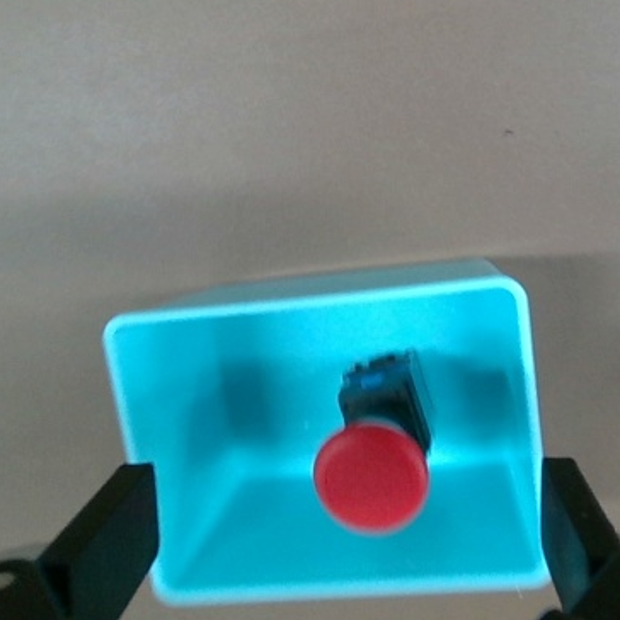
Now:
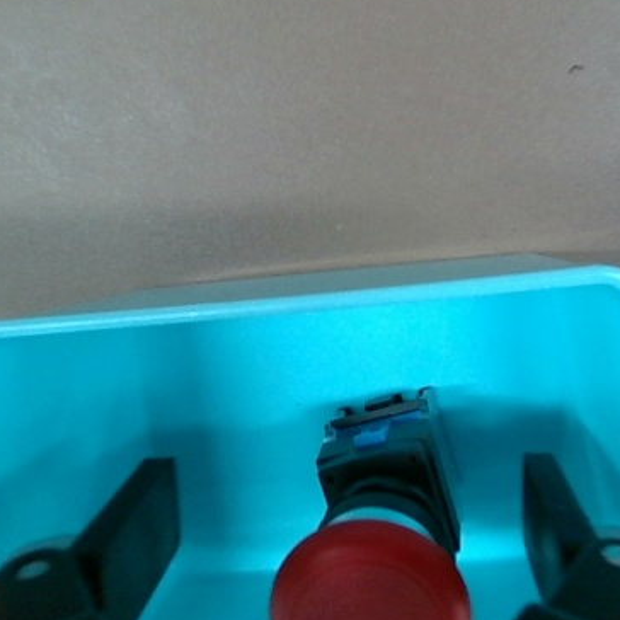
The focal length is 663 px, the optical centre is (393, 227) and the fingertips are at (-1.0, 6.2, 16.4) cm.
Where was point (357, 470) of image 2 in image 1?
[363, 402]
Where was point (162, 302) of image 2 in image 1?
[246, 298]
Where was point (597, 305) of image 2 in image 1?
[502, 302]
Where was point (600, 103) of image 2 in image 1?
[526, 155]
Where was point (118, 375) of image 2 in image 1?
[209, 343]
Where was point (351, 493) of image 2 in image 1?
[360, 415]
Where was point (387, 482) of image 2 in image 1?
[382, 410]
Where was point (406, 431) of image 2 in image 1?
[395, 379]
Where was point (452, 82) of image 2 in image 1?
[424, 142]
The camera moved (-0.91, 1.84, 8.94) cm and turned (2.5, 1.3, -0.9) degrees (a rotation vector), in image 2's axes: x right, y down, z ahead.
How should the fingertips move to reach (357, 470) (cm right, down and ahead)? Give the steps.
In image 1: (363, 402)
Lens distortion: small
Without the rotation = (363, 402) rotated by (-2.5, -1.3, 0.9) degrees = (344, 433)
Shift in y = 433 − 470 = -37 px
Pixels from centre = 433 − 227 = 206 px
Depth = (focal length × move down − pixels from centre × move ahead) ÷ shift = (663 × 1.84 − 206 × 8.94) ÷ (-37) = (1219.92 − 1841.64) ÷ (-37) = -621.72 ÷ (-37) = 16.8 cm
Right of the camera = (x − centre x) × depth ÷ focal length = (357 − 393) × 16.8 ÷ 663 = -0.9 cm
Down from the camera = (y − centre y) × depth ÷ focal length = (470 − 227) × 16.8 ÷ 663 = 6.2 cm
Offset = (right, down, depth) − fingertips = (-0.9, 6.2, 16.8) − (-1.0, 6.2, 16.4) = (0.1, 0.0, 0.4) cm
Between the fingers? yes
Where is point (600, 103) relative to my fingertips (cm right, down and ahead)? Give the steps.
In image 1: (526, 155)
Lens distortion: small
Without the rotation = (526, 155) rotated by (-2.5, -1.3, 0.9) degrees = (511, 186)
Shift in x = 511 − 600 = -89 px
Pixels from centre = 511 − 393 = 118 px
Depth = (focal length × move right − pixels from centre × move ahead) ÷ shift = (663 × (-0.91) − 118 × 8.94) ÷ (-89) = (-603.33 − 1054.92) ÷ (-89) = -1658.25 ÷ (-89) = 18.6 cm
Right of the camera = (x − centre x) × depth ÷ focal length = (600 − 393) × 18.6 ÷ 663 = 5.8 cm
Down from the camera = (y − centre y) × depth ÷ focal length = (103 − 227) × 18.6 ÷ 663 = -3.5 cm
Offset = (right, down, depth) − fingertips = (5.8, -3.5, 18.6) − (-1.0, 6.2, 16.4) = (6.8, -9.7, 2.2) cm
Between the fingers? no
